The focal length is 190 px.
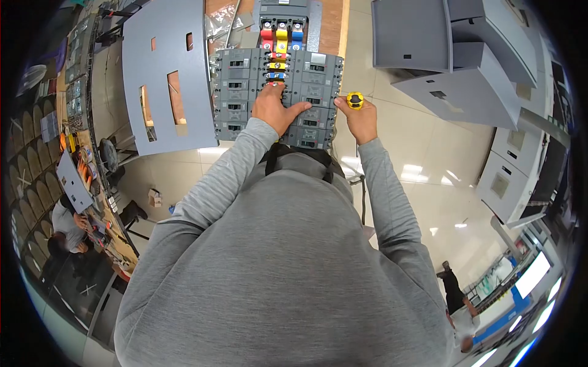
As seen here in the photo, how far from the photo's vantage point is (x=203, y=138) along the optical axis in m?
0.552

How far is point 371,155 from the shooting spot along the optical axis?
14.17 inches

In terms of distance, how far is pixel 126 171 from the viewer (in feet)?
4.333

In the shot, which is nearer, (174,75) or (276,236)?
(276,236)

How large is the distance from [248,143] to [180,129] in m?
0.388

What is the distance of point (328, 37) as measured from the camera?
0.412 metres

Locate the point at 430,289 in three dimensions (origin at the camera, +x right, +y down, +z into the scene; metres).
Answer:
(0.209, 0.174, 0.198)

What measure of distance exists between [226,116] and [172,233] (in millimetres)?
288

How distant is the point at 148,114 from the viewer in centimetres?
49.5

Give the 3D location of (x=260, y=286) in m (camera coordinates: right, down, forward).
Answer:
(-0.033, 0.102, 0.154)

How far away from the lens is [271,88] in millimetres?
349

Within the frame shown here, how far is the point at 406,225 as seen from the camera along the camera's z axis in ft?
1.003

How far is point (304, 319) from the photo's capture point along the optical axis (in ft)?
0.439

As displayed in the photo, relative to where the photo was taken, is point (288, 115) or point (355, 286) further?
point (288, 115)

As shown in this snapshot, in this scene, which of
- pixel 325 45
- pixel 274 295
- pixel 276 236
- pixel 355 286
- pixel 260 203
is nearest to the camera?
pixel 274 295

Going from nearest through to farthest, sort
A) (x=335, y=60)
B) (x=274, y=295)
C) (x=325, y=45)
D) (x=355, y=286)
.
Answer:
(x=274, y=295) < (x=355, y=286) < (x=335, y=60) < (x=325, y=45)

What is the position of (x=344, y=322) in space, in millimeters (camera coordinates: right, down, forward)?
(46, 135, 134)

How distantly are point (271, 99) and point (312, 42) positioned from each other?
259 millimetres

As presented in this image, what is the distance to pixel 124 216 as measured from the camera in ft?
5.195

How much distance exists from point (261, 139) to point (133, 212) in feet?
7.579

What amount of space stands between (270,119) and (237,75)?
5.76 inches

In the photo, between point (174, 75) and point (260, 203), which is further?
point (174, 75)

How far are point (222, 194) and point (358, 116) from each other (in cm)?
31.1
